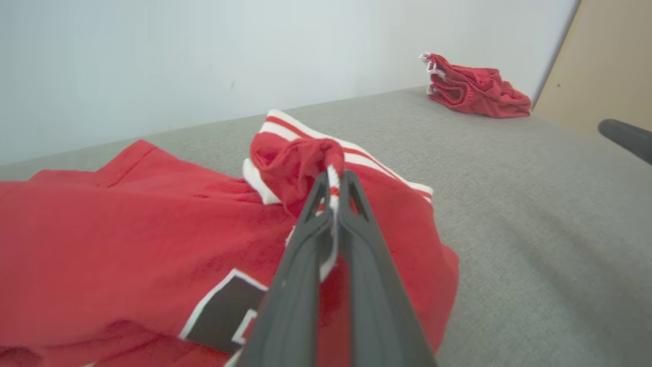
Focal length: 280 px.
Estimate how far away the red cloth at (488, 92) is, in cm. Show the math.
True span ≈ 16.9 cm
Edge pixels: (431, 78), (530, 103)
Apparent span = sqrt((530 - 431)^2 + (103 - 78)^2) = 102 px
Distance from the camera = focal length * true span / apparent span = 280 * 16.9 / 102 = 46.4 cm
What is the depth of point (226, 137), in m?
0.324
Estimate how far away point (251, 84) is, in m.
0.549
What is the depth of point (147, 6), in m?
0.407
